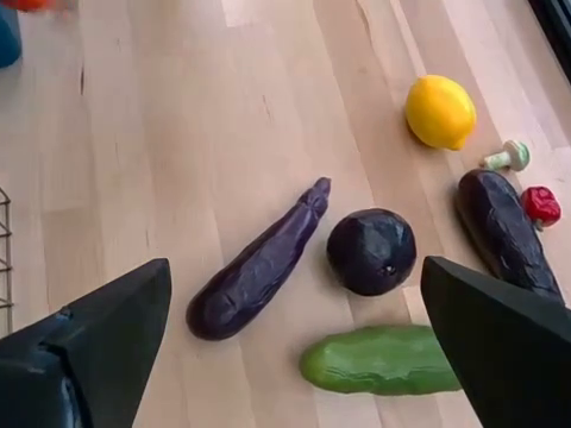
Q1. Which side of the image would the produce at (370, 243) move toward on its way to the long purple eggplant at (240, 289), the left or the right?
A1. Left

Q2. Would advancing the gripper 4.1 in along its pointing direction leave the fingertips short of the point level with the long purple eggplant? True or false?
A2. True

Q3. In the picture, is the cucumber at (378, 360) further left or further right than the long purple eggplant?
A3. Right

